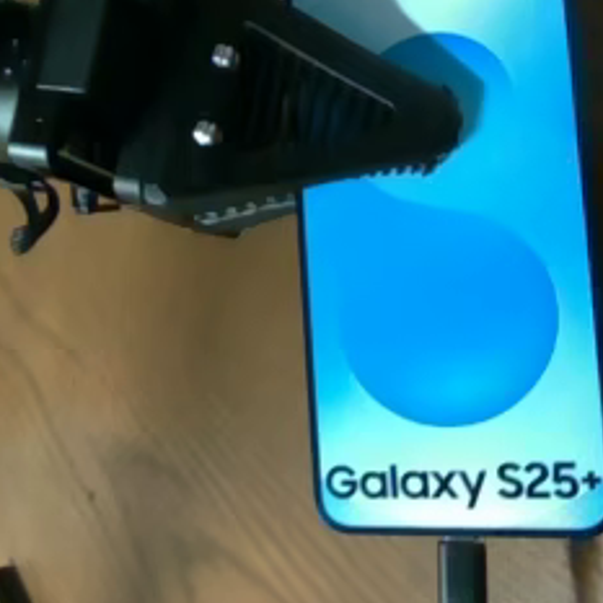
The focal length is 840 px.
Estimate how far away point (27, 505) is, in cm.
61.4
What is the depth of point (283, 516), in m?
0.336
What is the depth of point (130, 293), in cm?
46.9
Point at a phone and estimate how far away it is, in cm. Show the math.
Location: (461, 438)
Opposite edges: (302, 243), (591, 221)
Size in pixels = √((591 − 302)² + (243 − 221)²) = 290 px
True size ≈ 7.3 cm
Distance from the camera = focal length × true size ÷ size in pixels = 840 × 7.3 ÷ 290 = 21.1 cm
